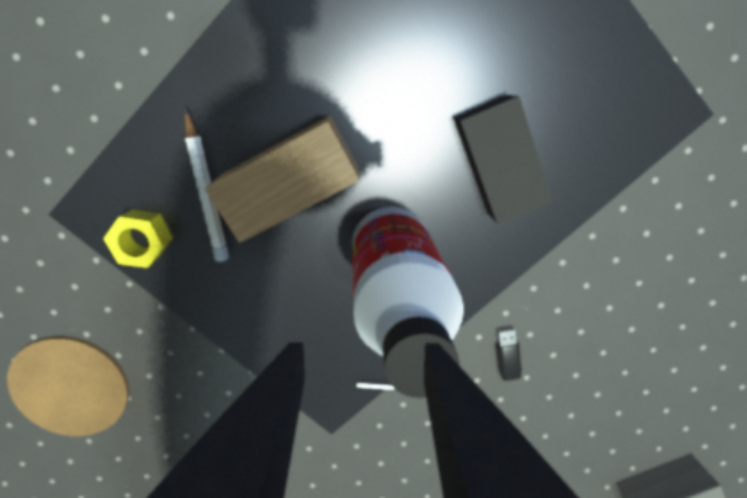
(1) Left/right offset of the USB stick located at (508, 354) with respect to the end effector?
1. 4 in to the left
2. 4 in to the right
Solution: 2.
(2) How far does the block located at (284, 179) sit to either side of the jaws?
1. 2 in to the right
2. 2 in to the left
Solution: 2.
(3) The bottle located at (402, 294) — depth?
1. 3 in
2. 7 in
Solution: 2.
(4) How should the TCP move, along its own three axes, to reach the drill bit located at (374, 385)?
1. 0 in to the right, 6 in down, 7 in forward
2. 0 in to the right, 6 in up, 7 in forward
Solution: 1.
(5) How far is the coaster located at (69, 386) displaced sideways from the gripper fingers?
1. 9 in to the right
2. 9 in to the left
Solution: 2.
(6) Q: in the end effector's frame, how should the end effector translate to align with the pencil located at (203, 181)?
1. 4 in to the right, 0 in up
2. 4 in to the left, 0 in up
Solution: 2.
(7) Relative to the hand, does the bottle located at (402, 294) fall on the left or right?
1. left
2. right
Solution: 2.
